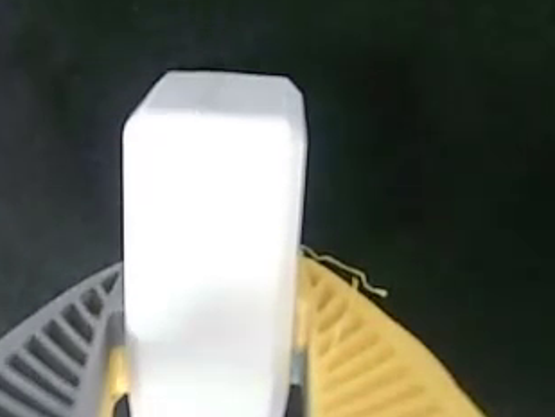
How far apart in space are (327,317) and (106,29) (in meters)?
0.05

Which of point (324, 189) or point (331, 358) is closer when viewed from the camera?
point (331, 358)

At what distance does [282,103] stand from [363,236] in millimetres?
39

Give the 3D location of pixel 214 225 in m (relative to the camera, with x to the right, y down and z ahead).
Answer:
(-0.007, 0.002, 0.097)

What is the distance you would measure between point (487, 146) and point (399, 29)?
23mm

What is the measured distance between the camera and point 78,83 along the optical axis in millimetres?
115

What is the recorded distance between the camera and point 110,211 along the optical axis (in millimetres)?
124

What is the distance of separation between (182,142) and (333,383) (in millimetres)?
35

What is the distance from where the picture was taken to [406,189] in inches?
4.95

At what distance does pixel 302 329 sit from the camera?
4.36 inches

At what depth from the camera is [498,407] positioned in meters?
0.14

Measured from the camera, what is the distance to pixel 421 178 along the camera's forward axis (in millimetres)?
125

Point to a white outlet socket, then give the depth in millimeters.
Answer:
[211,245], 98 millimeters

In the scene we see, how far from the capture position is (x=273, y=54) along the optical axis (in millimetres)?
116

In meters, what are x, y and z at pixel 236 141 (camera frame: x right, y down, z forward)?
(-0.005, -0.008, 0.092)

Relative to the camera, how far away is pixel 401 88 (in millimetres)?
119

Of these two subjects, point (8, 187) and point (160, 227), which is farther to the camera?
point (8, 187)
